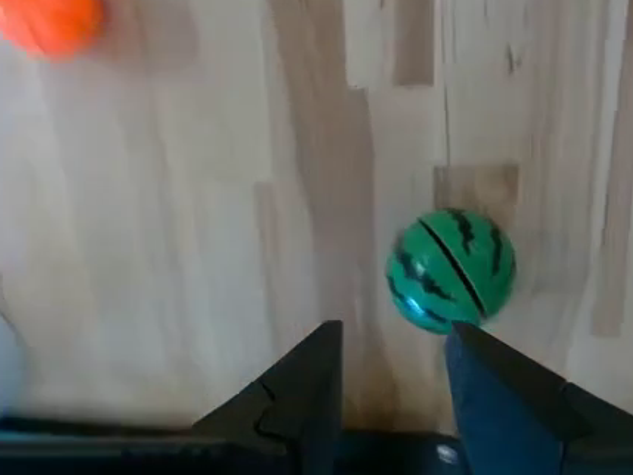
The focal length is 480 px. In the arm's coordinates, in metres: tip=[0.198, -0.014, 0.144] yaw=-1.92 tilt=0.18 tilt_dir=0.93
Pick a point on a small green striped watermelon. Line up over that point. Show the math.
Small green striped watermelon: at (453, 270)
Where the gripper would land: (428, 229)
Gap right in the picture ≈ 0.012 m
Gap up in the picture ≈ -0.016 m
Picture right, in the arm's axes = (cos(yaw), sin(yaw)) = (cos(-1.92), sin(-1.92)) = (-0.342, -0.940)
Picture up, in the arm's axes = (-sin(yaw), cos(yaw)) = (0.940, -0.342)
Move = gap right × picture right + gap up × picture up = 0.012 × (-0.342, -0.940) + (-0.016) × (0.940, -0.342) = (-0.019, -0.006) m
Goal = tip + move = (0.198, -0.014) + (-0.019, -0.006) = (0.179, -0.020) m
Distance to move = √((-0.019)² + (-0.006)²) = 0.01992 m
Lined up already (within 0.02 m)? 0.01992 < 0.02, so yes
